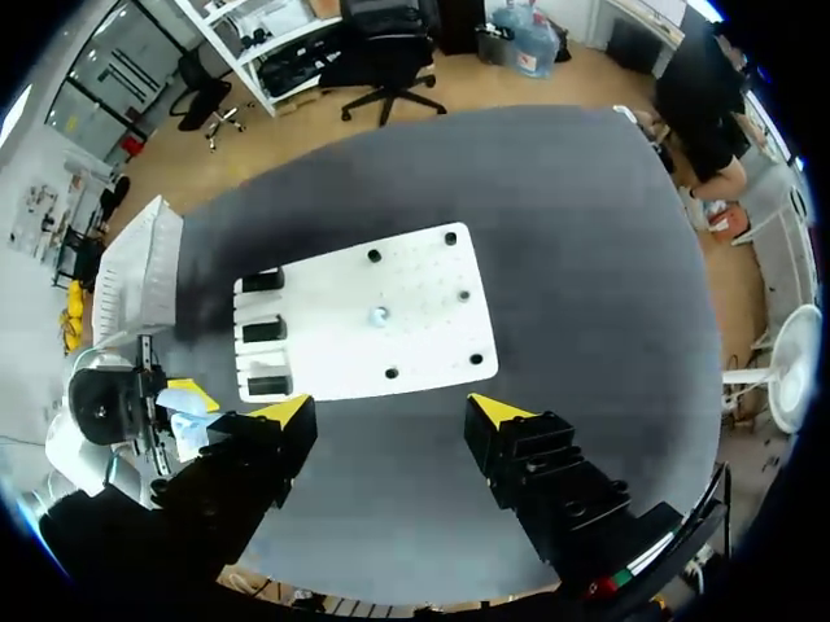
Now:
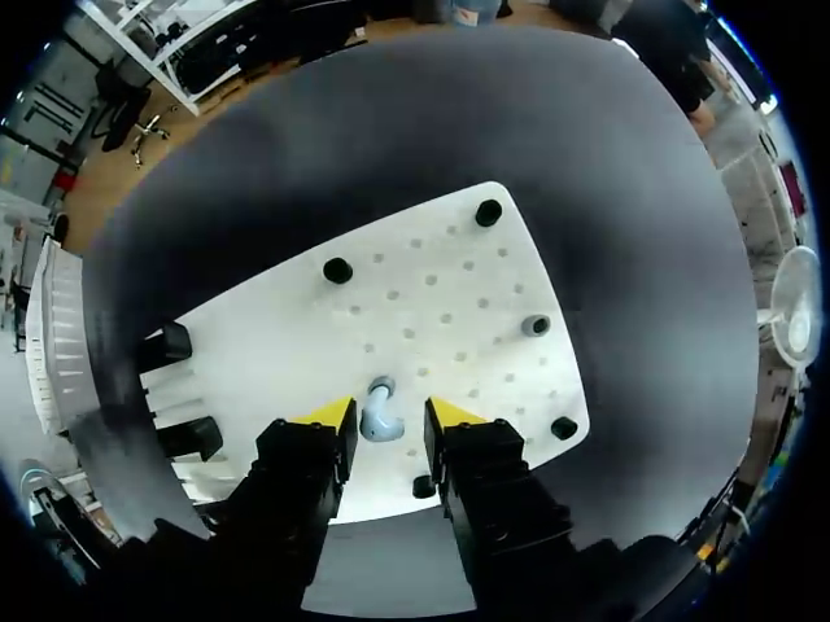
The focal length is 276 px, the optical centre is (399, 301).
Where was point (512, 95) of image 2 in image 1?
[493, 167]
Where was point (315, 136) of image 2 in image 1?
[374, 183]
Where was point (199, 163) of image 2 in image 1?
[300, 181]
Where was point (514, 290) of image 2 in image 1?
[457, 277]
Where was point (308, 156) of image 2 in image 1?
[368, 194]
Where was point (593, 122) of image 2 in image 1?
[549, 185]
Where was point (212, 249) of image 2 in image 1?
[306, 234]
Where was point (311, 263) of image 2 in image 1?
[362, 251]
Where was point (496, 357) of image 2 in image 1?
[442, 309]
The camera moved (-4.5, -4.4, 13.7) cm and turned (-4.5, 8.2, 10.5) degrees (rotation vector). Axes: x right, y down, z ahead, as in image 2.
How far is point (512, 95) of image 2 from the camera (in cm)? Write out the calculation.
Match in image 1: (493, 167)
Lens distortion: too large to triangulate
Estimated depth ~ 14.8 cm
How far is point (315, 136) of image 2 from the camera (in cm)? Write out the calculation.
Match in image 1: (374, 183)
Lens distortion: too large to triangulate
Estimated depth ~ 15.4 cm
